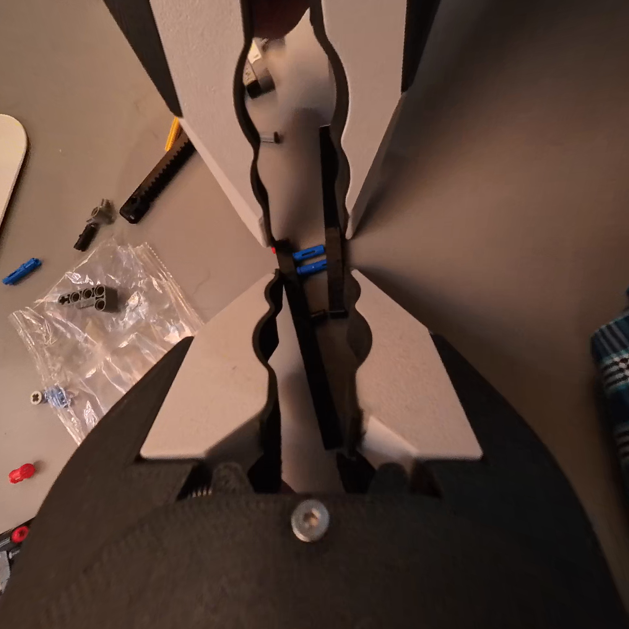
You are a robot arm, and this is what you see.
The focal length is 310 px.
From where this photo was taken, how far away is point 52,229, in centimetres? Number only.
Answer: 18.9
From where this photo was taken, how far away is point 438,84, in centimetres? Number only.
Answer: 15.9
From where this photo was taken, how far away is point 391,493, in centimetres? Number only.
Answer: 5.7
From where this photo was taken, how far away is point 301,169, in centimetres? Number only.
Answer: 16.6
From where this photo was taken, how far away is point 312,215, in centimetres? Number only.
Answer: 16.1
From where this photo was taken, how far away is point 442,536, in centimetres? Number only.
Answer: 4.8
